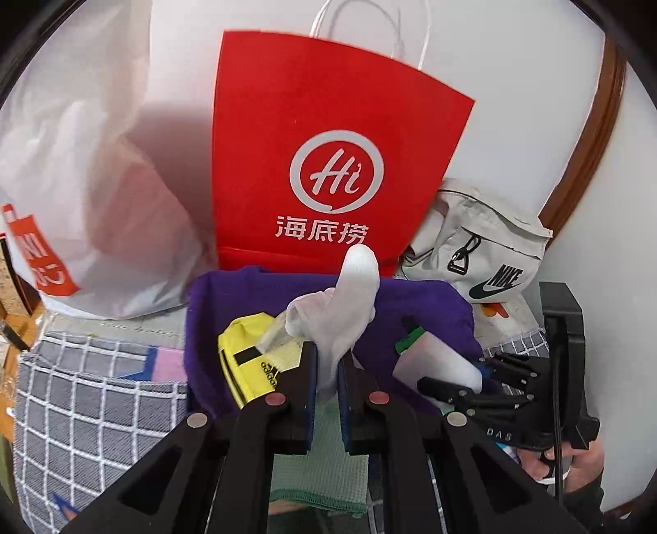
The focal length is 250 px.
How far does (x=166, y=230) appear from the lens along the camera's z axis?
196 millimetres

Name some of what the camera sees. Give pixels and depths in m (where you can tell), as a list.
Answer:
- red paper bag (329, 164): 0.200 m
- white glove (343, 304): 0.116 m
- beige Nike bag (485, 251): 0.308 m
- sheer mesh pouch (279, 335)
- purple towel (415, 304): 0.328 m
- white plastic bag (95, 197)

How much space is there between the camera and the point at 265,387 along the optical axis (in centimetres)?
20.0

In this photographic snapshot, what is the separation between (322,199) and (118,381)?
27.2cm

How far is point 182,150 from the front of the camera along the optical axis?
241 millimetres

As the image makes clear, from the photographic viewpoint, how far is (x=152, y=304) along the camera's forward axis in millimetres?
212

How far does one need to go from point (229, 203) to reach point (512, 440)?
30.9 cm

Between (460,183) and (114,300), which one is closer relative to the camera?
(114,300)

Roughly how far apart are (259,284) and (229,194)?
0.331ft

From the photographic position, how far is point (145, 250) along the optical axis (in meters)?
0.176

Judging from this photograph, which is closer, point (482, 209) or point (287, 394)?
point (287, 394)

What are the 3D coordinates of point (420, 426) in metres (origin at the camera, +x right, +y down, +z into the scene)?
(0.030, 0.045, 0.067)

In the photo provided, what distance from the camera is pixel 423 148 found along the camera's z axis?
19.5 centimetres

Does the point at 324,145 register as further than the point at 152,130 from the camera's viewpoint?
No

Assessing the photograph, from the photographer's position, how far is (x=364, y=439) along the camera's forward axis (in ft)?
0.214

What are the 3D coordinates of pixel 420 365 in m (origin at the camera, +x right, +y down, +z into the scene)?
(0.088, 0.073, 0.212)

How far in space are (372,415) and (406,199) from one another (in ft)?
0.723

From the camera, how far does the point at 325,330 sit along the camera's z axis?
0.115 meters
